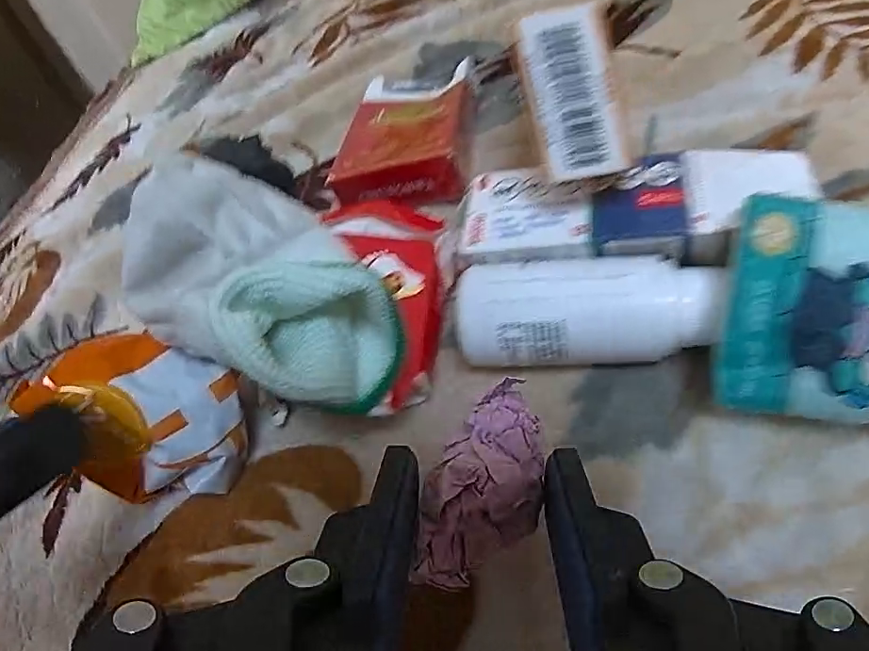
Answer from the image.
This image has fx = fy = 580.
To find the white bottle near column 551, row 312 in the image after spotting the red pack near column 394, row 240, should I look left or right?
Right

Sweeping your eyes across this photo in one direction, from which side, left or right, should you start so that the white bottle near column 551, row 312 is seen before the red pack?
Right

